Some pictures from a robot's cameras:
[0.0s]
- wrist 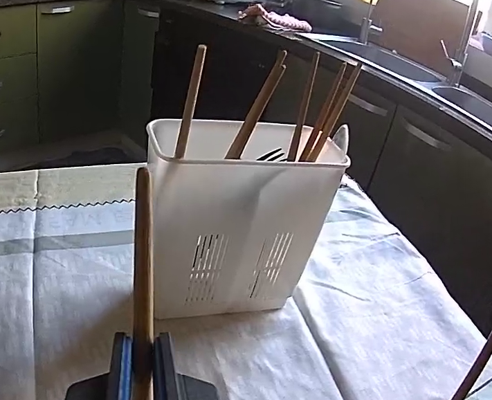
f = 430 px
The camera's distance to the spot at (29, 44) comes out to 1.48 m.
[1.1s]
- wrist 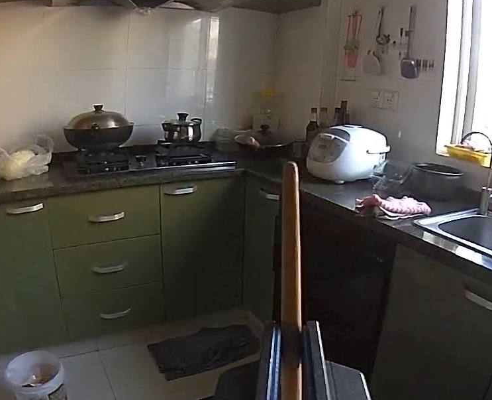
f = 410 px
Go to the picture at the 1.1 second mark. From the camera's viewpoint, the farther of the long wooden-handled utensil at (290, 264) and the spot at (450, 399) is the spot at (450, 399).
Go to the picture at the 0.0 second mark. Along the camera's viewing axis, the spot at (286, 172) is 0.29 m out.
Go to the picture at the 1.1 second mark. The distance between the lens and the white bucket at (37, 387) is 1.20 m.
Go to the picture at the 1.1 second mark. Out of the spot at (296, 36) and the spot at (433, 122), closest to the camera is the spot at (433, 122).
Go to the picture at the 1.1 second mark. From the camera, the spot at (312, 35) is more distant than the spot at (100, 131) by 0.45 m.
